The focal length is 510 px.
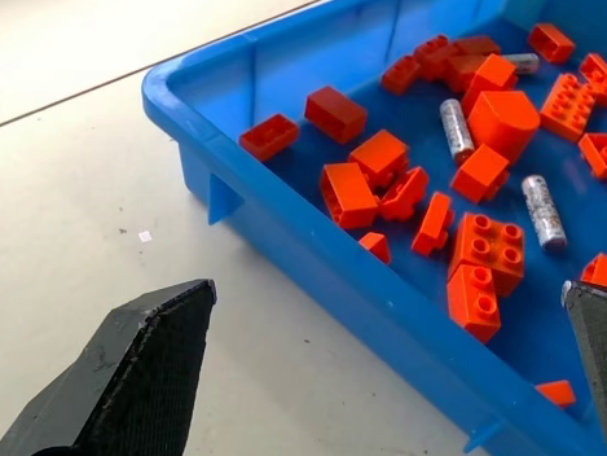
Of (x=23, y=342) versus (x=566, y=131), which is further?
(x=566, y=131)

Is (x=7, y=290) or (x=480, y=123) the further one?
(x=480, y=123)

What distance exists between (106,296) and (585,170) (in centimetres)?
27.0

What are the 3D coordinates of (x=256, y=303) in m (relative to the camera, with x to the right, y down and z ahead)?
(-0.019, 0.032, 0.212)

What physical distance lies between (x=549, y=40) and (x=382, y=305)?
304 mm

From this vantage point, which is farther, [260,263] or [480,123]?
[480,123]

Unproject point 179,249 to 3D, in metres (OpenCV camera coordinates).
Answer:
(-0.053, 0.010, 0.225)

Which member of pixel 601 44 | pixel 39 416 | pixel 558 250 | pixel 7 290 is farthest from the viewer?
pixel 601 44

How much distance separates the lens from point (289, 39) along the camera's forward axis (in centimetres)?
24.1

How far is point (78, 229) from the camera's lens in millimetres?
225

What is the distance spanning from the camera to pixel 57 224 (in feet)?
0.739

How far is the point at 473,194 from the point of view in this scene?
26.0 centimetres

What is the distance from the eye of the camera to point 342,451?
0.178 m

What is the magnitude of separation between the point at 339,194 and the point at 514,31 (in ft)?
0.827

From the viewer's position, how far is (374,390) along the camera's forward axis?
0.645ft

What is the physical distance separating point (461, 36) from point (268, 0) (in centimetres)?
13.8

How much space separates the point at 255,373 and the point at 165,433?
0.120 m

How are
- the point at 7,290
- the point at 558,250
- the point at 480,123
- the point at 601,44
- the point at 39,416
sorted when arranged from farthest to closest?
the point at 601,44
the point at 480,123
the point at 558,250
the point at 7,290
the point at 39,416

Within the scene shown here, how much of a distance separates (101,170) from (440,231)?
160mm

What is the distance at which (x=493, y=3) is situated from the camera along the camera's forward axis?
1.256 feet

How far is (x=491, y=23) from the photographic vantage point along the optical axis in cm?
38.8

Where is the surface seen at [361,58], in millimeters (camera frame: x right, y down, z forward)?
(34, -96, 295)

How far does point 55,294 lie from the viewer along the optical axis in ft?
0.669
